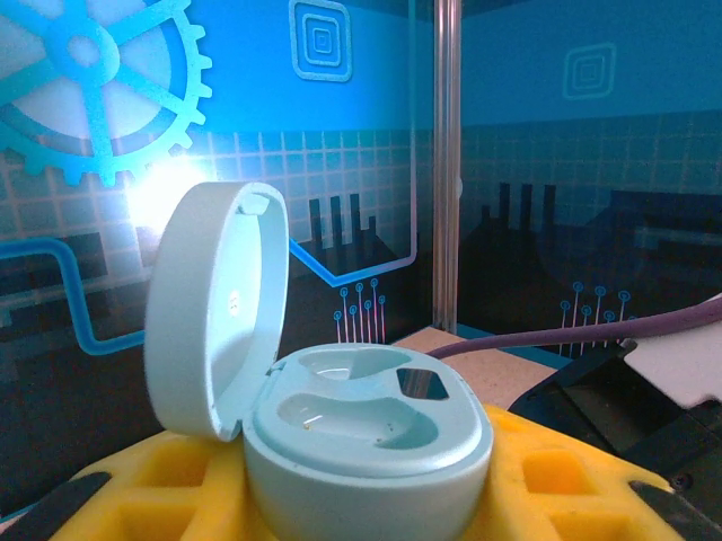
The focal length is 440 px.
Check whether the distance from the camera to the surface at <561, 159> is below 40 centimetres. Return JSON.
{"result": false}
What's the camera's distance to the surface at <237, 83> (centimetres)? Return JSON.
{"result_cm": 59.2}
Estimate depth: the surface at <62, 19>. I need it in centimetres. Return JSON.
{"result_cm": 45.6}
